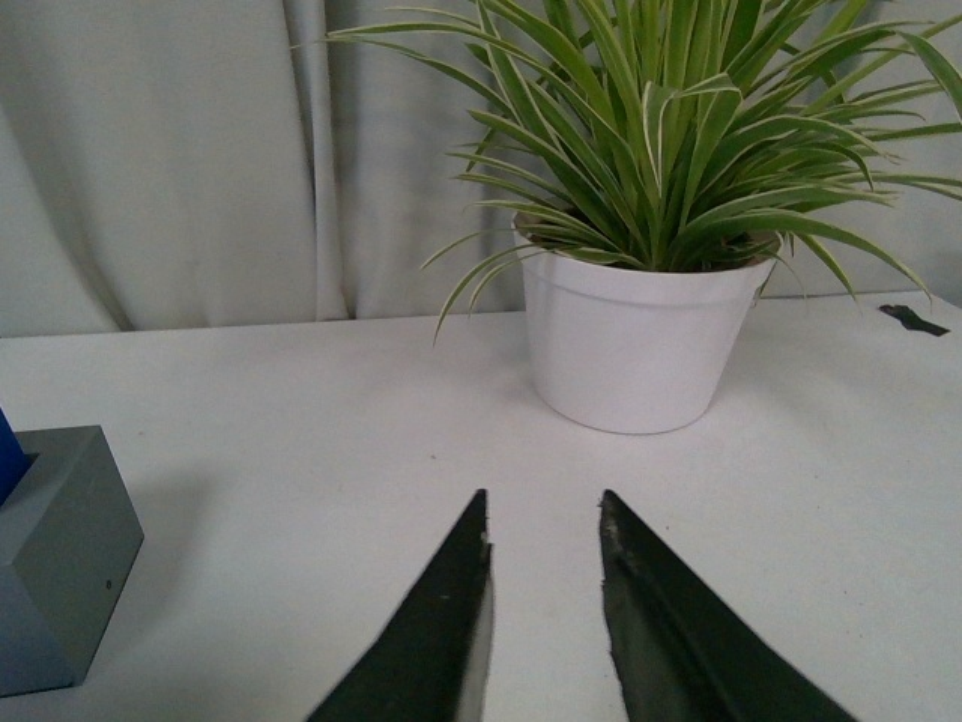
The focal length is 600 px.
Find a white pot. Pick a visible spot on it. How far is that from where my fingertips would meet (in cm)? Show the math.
Where the fingertips would meet: pixel (528, 502), depth ≈ 10.0 cm
White pot: pixel (629, 345), depth ≈ 38.2 cm
Ahead = object depth − fingertip depth = 38.2 − 10.0 = 28.2 cm
Right of the fingertips ≈ 8.6 cm
Down from the fingertips ≈ -3.7 cm
Distance = √(ahead² + right² + down²) = √(28.2² + 8.6² + (-3.7)²) = 29.7 cm
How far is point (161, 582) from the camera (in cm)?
31.8
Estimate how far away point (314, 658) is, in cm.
28.0
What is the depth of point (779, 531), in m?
0.35
